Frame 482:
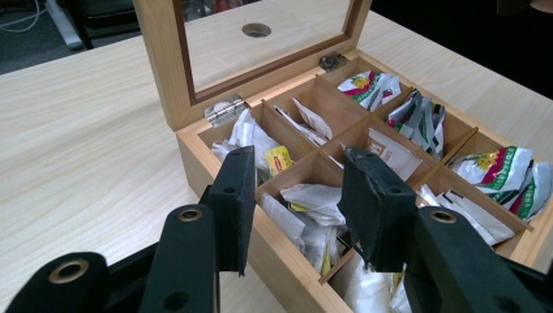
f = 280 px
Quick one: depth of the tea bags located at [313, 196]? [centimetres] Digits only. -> 20.1
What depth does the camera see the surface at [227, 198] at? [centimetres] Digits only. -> 7.4
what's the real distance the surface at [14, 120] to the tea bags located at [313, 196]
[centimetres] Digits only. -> 33.6
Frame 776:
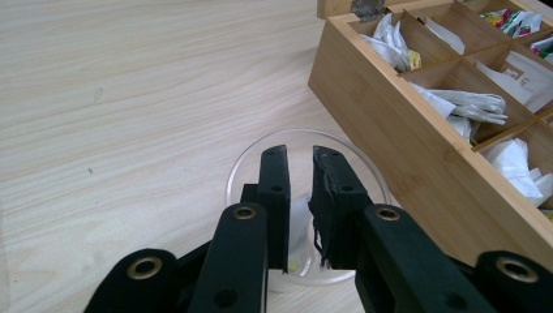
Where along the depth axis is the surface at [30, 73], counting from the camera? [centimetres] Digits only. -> 25.8
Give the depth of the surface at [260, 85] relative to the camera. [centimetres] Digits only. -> 28.6
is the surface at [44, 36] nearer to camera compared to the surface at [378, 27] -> No
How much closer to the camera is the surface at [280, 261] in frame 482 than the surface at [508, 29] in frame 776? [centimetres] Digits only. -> 11.7
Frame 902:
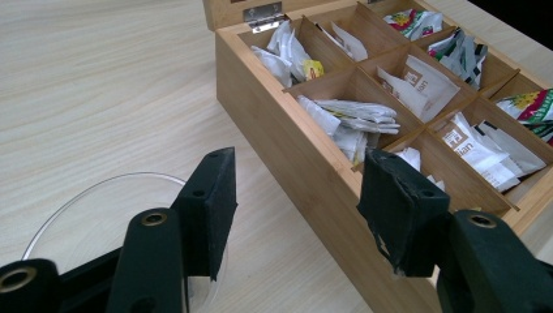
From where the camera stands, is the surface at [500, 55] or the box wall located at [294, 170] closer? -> box wall located at [294, 170]
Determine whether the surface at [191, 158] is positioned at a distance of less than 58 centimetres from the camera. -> Yes
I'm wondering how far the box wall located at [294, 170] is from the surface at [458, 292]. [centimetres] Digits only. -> 14.1
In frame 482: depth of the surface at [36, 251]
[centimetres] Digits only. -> 22.6
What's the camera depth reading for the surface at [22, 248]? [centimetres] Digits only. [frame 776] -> 17.8
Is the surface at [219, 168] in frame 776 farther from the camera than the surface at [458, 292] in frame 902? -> Yes
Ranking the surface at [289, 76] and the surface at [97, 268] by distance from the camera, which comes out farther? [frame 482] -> surface at [289, 76]
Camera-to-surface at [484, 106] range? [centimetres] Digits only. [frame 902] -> 21.6
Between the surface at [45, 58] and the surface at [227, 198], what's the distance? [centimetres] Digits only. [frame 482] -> 177.2
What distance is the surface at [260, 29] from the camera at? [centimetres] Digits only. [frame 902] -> 22.9
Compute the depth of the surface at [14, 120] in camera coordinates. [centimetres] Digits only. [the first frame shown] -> 30.7
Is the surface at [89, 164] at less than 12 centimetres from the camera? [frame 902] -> No
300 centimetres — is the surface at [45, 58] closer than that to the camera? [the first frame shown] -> Yes
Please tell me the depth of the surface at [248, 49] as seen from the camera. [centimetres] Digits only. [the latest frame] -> 20.9
